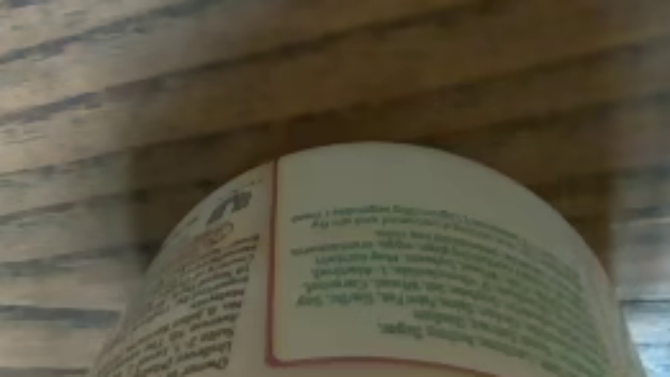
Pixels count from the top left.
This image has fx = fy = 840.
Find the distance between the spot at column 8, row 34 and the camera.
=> 10.9 cm
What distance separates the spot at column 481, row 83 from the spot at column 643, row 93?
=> 1.9 cm
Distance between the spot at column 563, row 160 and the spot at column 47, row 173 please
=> 7.0 cm
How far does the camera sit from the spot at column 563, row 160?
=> 10.9 cm
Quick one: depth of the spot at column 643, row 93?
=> 10.5 cm
